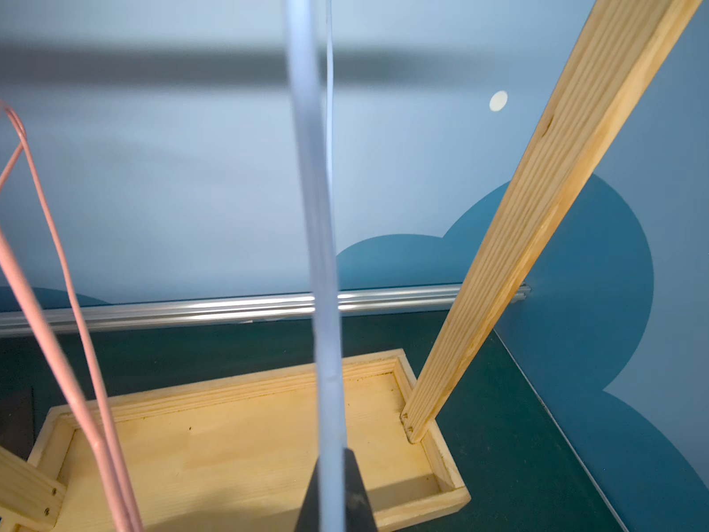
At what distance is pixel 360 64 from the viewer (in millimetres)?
385

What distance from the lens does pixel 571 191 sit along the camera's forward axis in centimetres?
21.0

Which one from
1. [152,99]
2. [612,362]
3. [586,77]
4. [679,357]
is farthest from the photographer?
[612,362]

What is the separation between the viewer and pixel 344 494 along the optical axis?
0.230 feet

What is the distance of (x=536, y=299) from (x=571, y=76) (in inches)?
20.04

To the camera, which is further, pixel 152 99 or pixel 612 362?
pixel 612 362

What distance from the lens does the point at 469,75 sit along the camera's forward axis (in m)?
0.419

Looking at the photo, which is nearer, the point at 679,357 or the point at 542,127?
the point at 542,127

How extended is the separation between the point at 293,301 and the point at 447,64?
41.7 cm

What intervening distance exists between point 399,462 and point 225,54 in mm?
557

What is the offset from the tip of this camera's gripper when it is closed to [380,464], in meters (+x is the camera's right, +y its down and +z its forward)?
(0.046, 0.224, 0.343)

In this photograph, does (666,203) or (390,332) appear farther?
(390,332)

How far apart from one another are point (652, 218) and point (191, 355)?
2.416ft

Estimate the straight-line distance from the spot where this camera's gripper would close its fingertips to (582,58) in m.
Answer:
0.237

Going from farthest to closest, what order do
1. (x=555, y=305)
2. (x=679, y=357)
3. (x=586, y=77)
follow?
1. (x=555, y=305)
2. (x=679, y=357)
3. (x=586, y=77)

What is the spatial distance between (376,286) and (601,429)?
16.86 inches

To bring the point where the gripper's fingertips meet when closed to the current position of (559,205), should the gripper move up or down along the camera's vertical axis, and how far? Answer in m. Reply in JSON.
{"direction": "up", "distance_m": 0.095}

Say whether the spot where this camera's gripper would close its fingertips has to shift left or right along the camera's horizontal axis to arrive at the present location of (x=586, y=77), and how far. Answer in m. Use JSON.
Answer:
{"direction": "right", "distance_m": 0.137}

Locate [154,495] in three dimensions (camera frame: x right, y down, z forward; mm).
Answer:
(-271, 290, 363)

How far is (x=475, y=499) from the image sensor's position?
1.385 ft

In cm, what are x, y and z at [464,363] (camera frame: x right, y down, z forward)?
(12.0, 10.2, 33.1)

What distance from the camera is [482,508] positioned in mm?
416

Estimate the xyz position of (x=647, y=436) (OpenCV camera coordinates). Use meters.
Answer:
(0.409, 0.224, 0.431)

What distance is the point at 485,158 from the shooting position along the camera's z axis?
0.500m

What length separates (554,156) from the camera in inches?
8.33

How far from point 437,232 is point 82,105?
0.542 meters

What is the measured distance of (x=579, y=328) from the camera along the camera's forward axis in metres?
0.532
